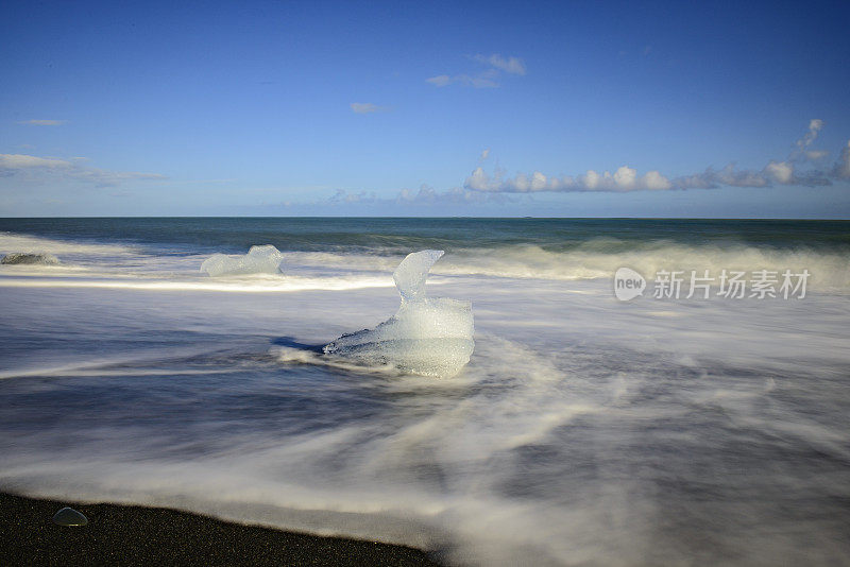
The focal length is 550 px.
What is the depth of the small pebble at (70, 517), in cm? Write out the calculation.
Endpoints: (52, 516), (88, 520)
Real size ~ 9.1 cm
Apparent size = sqrt((88 - 52)**2 + (520 - 516)**2) = 36 px
Distance from the camera = focal length * real size / apparent size = 550 * 9.1 / 36 = 139.0 cm
